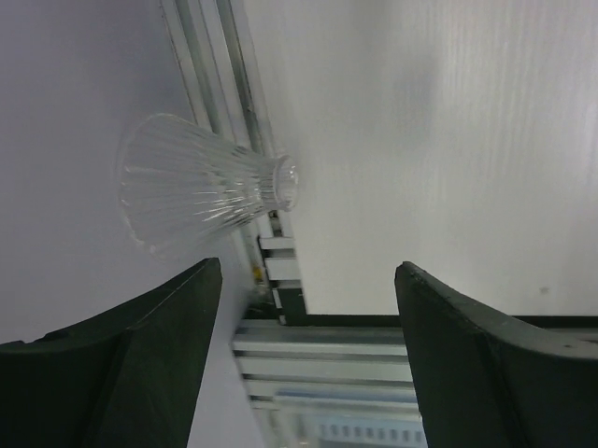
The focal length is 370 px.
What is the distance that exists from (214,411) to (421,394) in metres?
0.226

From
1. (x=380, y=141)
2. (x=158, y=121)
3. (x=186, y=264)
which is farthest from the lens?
(x=186, y=264)

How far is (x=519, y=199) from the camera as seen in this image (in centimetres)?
20.7

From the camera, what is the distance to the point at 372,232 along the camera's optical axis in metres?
0.236

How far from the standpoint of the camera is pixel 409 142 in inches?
8.00

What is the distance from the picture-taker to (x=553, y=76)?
174 millimetres

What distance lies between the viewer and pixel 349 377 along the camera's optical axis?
307 millimetres

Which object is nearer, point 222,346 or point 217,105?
point 217,105

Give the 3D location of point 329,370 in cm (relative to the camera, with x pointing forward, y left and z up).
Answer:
(30.7, -2.2, -12.3)

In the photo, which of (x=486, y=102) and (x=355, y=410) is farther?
(x=355, y=410)

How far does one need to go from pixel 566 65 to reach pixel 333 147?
0.120 metres

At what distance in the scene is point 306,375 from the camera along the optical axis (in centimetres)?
31.7

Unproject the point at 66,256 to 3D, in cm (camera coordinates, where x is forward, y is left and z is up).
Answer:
(16.7, 11.0, -1.5)

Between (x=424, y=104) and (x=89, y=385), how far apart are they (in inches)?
7.41

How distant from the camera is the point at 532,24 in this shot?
6.54 inches

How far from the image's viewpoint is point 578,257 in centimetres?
21.7

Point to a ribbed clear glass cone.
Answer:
(192,191)

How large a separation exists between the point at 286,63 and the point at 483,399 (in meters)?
0.178
